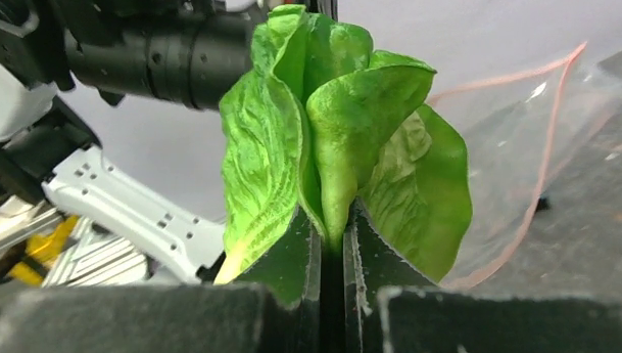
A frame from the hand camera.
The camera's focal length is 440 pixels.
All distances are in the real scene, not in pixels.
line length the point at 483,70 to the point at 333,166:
26.6 in
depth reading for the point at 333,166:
4.3 in
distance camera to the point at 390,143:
5.5 in
